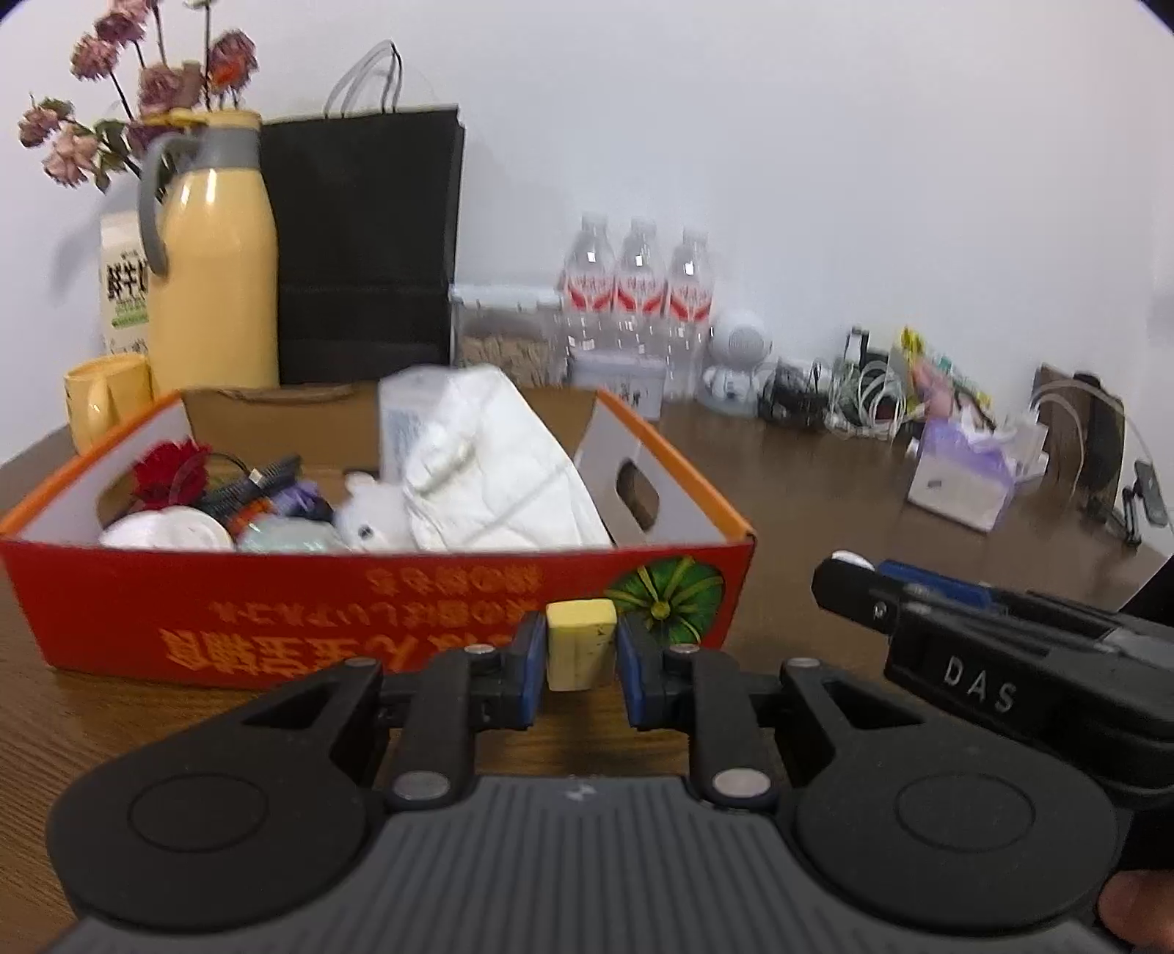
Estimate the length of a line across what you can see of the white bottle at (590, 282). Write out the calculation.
Physical size ≈ 5.9 cm
Opposite edges: (564, 282), (614, 282)
Size in the image = 614 - 564 = 50 px
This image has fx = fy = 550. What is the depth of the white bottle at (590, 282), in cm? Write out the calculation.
Distance = focal length · physical size / size in the image = 550 · 5.9 / 50 = 64.9 cm
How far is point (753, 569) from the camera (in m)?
0.329
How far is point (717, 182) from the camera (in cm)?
61.8
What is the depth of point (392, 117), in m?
0.452
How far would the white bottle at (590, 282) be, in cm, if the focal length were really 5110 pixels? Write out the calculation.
Distance = focal length · physical size / size in the image = 5110 · 5.9 / 50 = 603.0 cm
